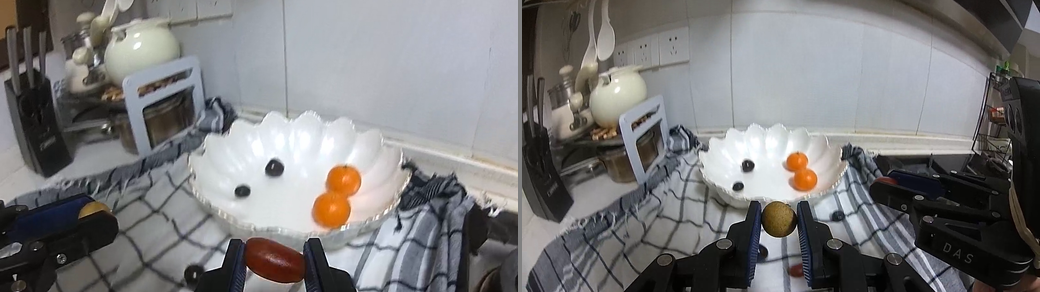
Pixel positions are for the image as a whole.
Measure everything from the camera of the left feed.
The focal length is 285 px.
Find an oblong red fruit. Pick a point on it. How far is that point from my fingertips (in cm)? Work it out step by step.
Where the fingertips would meet: at (277, 248), depth ≈ 12.9 cm
Oblong red fruit: at (276, 259), depth ≈ 11.1 cm
Ahead = object depth - fingertip depth = 11.1 - 12.9 = -1.8 cm
Right of the fingertips ≈ 0.0 cm
Down from the fingertips ≈ 0.0 cm
Straight-line distance = √(ahead² + right² + down²) = √((-1.8)² + 0.0² + 0.0²) = 1.8 cm
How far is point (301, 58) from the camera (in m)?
0.459
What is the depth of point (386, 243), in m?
0.313
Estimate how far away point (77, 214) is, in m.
0.134
